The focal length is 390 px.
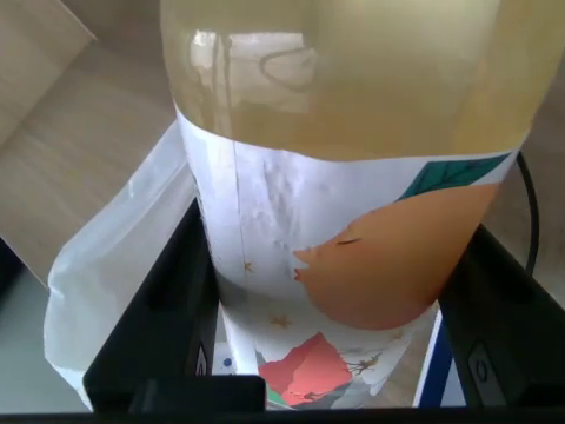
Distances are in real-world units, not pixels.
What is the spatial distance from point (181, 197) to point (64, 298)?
0.429 feet

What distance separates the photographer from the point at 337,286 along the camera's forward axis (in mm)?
78

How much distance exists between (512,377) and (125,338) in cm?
7.3

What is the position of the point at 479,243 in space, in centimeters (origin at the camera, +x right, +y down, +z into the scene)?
(4.9, 0.8, 9.4)

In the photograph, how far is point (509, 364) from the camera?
7.0 centimetres

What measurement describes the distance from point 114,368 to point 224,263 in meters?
0.029

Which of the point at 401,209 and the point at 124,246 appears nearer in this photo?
the point at 401,209

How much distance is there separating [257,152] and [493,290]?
6.0 centimetres

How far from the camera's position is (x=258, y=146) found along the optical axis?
6.1 cm

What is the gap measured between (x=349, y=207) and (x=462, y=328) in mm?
50

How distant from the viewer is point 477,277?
0.282 ft

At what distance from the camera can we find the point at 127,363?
0.070 metres

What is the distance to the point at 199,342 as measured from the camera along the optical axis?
0.265 ft

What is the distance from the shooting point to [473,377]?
3.36 inches

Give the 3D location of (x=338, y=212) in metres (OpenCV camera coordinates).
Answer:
(0.010, 0.000, 0.065)

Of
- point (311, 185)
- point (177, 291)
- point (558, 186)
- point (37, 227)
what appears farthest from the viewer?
point (37, 227)

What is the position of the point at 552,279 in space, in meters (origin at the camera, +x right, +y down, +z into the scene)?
(0.195, 0.049, 0.273)

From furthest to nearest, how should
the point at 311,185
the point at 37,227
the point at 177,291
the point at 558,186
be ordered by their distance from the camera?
the point at 37,227, the point at 558,186, the point at 177,291, the point at 311,185

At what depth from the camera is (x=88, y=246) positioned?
0.336m

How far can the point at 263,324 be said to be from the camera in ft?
0.304

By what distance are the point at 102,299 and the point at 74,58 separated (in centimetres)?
47.8

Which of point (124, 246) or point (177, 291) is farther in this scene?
point (124, 246)

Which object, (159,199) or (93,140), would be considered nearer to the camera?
(159,199)
